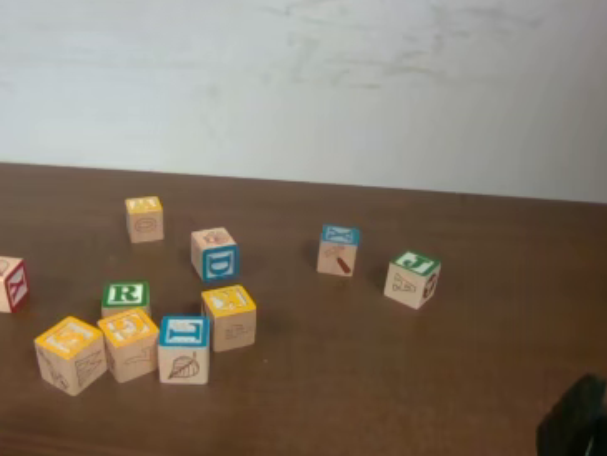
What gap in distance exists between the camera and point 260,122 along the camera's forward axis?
60.1 cm

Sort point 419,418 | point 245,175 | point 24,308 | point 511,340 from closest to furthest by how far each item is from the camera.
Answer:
point 419,418 → point 24,308 → point 511,340 → point 245,175

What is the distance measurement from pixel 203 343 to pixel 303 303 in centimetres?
11.7

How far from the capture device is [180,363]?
32.4 cm

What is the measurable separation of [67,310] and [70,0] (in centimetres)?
33.9

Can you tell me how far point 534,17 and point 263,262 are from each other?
35.3 centimetres

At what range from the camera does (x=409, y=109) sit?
0.593 meters

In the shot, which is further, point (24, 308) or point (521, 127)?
point (521, 127)

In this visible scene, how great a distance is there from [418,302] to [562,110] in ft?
0.998

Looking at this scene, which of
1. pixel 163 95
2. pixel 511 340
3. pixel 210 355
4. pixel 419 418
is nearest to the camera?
pixel 419 418

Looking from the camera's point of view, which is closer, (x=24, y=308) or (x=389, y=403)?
(x=389, y=403)

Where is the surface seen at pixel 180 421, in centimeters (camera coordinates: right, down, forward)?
(-7.2, 11.3, 30.6)

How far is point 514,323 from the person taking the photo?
0.426 meters

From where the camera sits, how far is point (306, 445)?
0.303 m

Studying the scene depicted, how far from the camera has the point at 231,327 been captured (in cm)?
35.6

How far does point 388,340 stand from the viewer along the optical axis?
393 mm

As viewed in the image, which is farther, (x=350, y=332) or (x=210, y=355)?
(x=350, y=332)

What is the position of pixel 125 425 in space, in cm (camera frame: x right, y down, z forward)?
(-10.3, 11.4, 30.0)

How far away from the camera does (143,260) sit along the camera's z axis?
1.494ft

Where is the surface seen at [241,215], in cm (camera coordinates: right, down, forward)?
(-6.4, -1.3, 54.5)

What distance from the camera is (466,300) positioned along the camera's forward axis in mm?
447

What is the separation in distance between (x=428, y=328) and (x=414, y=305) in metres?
0.024

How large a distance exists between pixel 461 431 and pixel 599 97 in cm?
41.8
